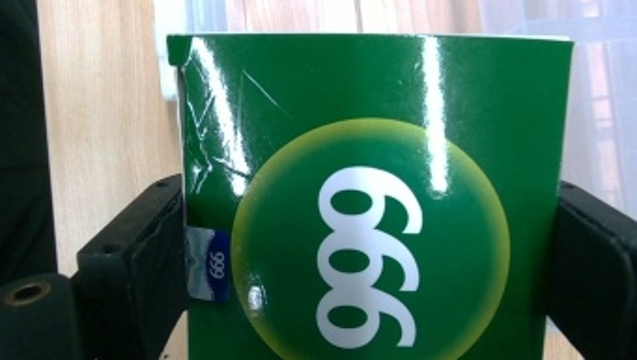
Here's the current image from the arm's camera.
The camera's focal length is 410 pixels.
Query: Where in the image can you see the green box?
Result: x=374, y=215
